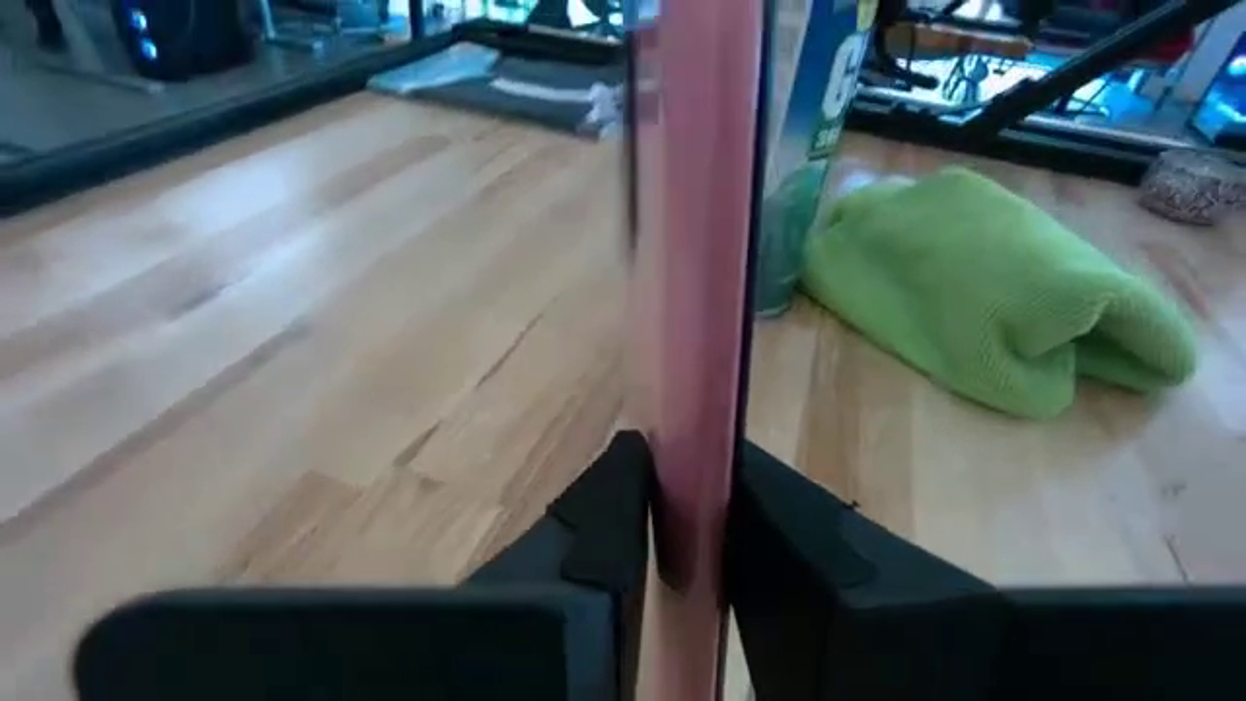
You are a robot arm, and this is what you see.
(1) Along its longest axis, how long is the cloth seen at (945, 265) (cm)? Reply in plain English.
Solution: Tip to tip, the cloth seen at (945, 265) measures about 16.2 cm.
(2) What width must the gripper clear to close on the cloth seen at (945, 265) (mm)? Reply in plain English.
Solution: The cloth seen at (945, 265) is roughly 81 mm across.
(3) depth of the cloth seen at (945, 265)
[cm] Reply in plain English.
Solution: The cloth seen at (945, 265) lies at roughly 27.3 cm from the camera.
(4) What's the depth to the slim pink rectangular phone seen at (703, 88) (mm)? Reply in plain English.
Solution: In camera coordinates, the slim pink rectangular phone seen at (703, 88) has a depth of 70 mm.
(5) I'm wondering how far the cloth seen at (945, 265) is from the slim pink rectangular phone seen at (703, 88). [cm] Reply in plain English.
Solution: Between the slim pink rectangular phone seen at (703, 88) and the cloth seen at (945, 265), the distance is 24.1 cm.
